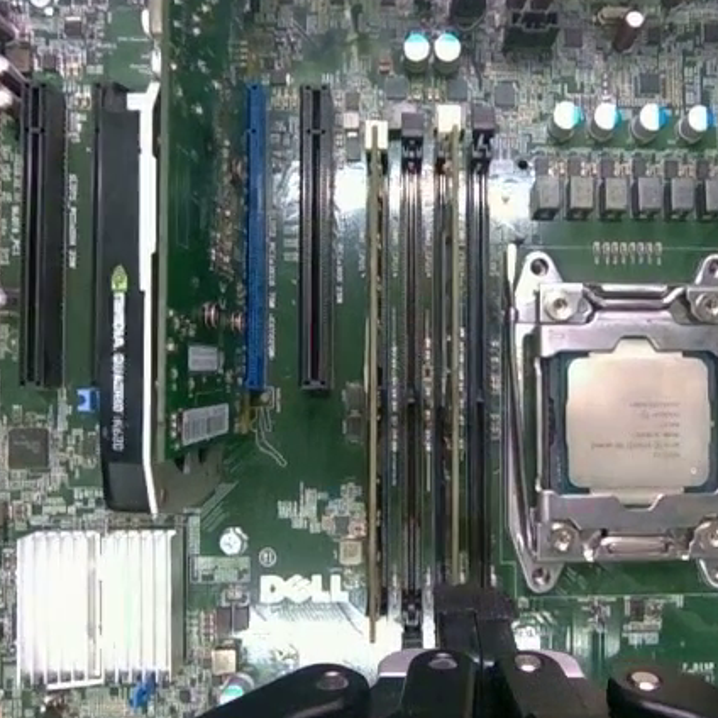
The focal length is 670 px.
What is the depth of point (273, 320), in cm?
20.4
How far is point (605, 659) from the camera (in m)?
0.205
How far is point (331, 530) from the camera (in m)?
0.203
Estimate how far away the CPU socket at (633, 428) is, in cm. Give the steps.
Actual size: about 8.3 cm
Edges: (633, 285), (633, 559)
Size in pixels = 559 - 285 = 274 px
Distance from the camera = focal length * actual size / size in pixels = 670 * 8.3 / 274 = 20.3 cm
